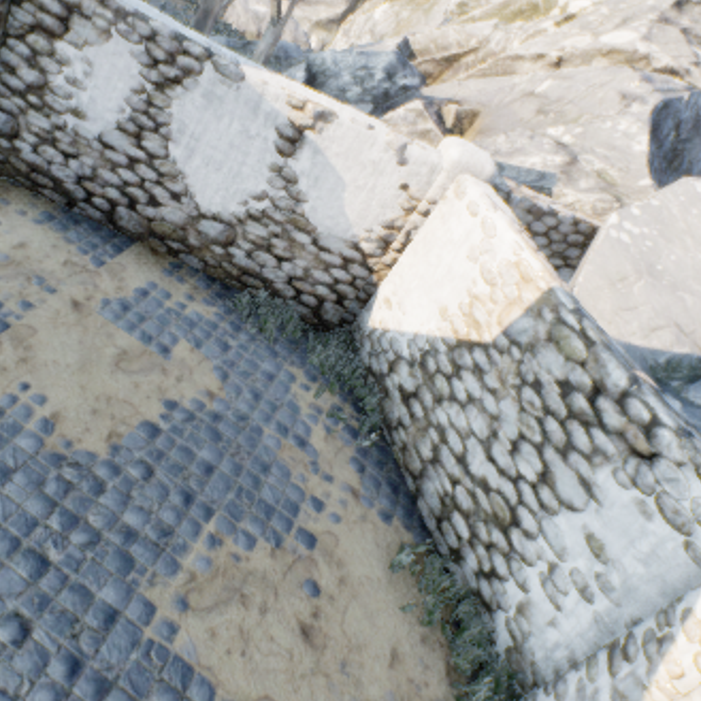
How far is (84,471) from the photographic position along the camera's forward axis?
6.25 metres

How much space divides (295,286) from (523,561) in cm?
470

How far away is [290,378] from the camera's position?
29.8 ft

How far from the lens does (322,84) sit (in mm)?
17874

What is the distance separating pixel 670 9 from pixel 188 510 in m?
16.5

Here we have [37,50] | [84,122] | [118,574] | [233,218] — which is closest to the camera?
[118,574]

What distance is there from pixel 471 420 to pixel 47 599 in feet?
16.0

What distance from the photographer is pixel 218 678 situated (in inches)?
221

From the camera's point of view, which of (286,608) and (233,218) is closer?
(286,608)

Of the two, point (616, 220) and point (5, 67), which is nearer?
point (5, 67)

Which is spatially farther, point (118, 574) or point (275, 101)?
point (275, 101)

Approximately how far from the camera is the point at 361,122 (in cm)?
860

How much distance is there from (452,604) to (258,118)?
6087 millimetres

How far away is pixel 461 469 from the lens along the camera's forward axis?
26.7ft

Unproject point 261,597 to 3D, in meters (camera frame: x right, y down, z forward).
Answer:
(-0.87, 2.27, 6.40)

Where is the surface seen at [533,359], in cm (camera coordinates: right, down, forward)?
(183, 6, 759)

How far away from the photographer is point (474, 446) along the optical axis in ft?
26.4

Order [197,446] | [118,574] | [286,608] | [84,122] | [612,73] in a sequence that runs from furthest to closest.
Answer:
[612,73], [84,122], [197,446], [286,608], [118,574]

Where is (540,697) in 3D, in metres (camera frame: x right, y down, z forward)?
(1.62, 3.10, 6.74)

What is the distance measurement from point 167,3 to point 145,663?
19.5m

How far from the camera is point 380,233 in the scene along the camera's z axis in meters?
9.43

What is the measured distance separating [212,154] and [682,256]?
6299 millimetres

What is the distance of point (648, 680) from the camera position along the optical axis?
5.75 meters
